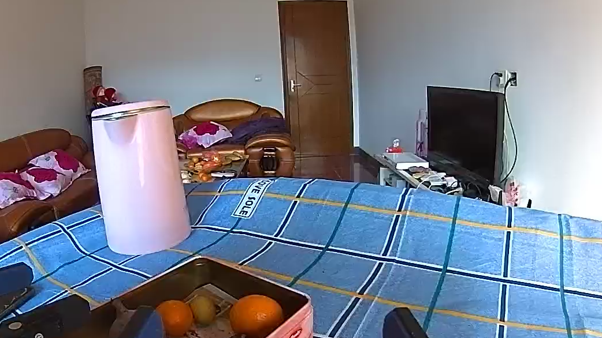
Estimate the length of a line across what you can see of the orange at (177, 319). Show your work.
Real size ~ 3.4 cm
Edges: (169, 300), (184, 334)
Size in pixels = sqrt((184 - 169)**2 + (334 - 300)**2) = 37 px
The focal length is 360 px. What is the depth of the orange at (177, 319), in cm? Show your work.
Depth = focal length * real size / size in pixels = 360 * 3.4 / 37 = 33.1 cm
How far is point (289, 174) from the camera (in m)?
3.465
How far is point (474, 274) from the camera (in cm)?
36.6
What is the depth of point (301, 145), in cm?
453.2
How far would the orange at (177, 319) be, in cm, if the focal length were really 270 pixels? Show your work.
Depth = focal length * real size / size in pixels = 270 * 3.4 / 37 = 24.8 cm
